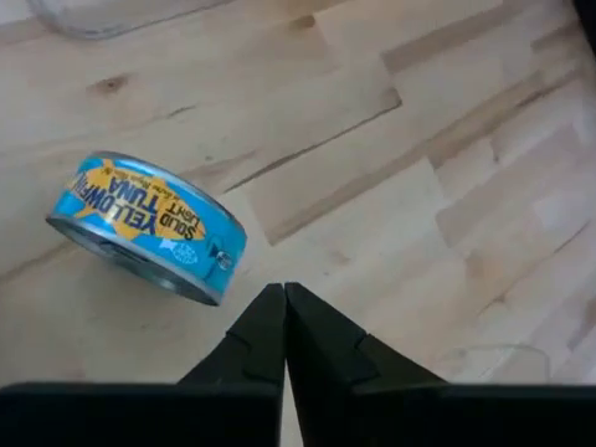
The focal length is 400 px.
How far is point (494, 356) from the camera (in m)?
0.321
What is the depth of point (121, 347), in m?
0.217
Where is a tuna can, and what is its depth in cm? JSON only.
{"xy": [149, 243], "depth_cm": 14.6}
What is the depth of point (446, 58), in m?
0.336
